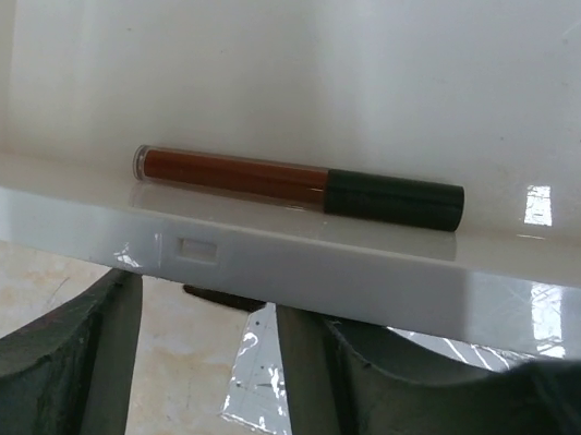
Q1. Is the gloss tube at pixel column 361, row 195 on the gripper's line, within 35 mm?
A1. no

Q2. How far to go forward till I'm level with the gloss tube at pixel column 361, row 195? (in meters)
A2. The gloss tube at pixel column 361, row 195: 0.006 m.

